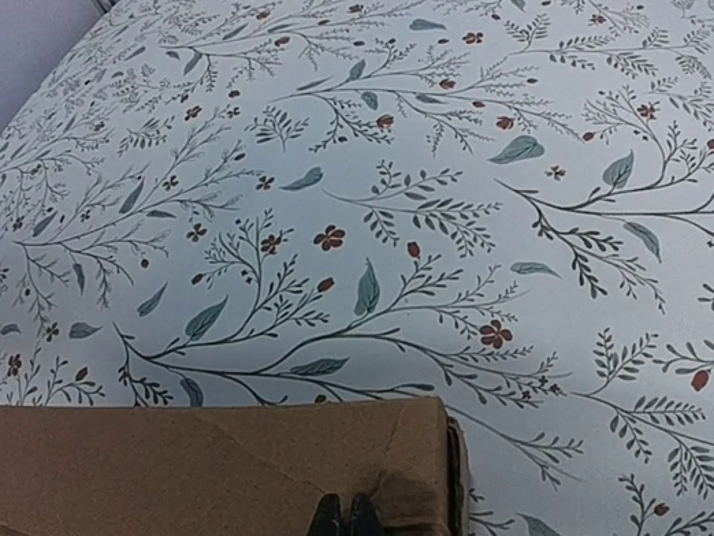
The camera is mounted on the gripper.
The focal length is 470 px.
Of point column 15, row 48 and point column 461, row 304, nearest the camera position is point column 461, row 304.
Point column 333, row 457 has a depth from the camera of 105 millimetres.
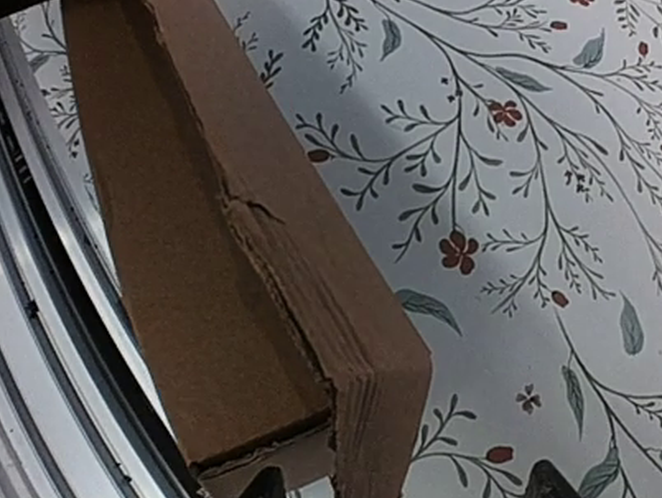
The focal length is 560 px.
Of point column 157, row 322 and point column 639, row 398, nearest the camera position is point column 157, row 322.
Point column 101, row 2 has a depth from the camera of 176 millimetres.
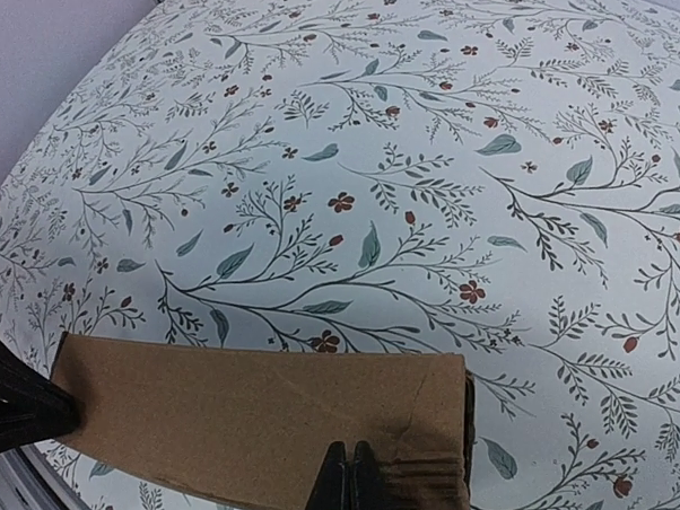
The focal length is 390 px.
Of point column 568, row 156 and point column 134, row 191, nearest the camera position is point column 568, row 156.
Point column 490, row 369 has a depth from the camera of 188 millimetres.
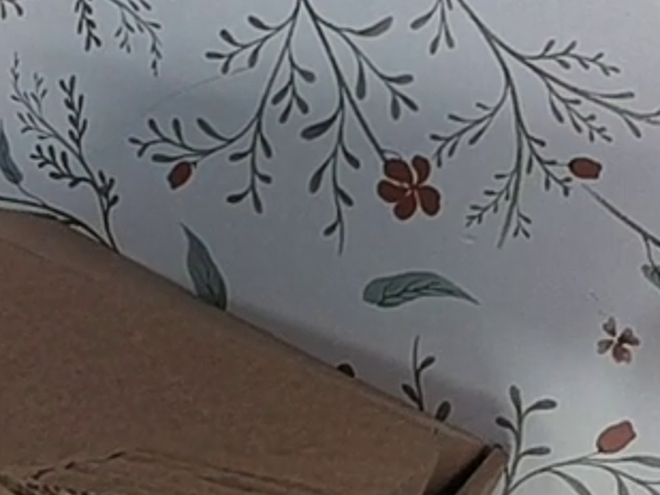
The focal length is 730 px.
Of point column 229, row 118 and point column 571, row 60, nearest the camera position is point column 571, row 60.
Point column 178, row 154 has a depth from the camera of 232 millimetres.
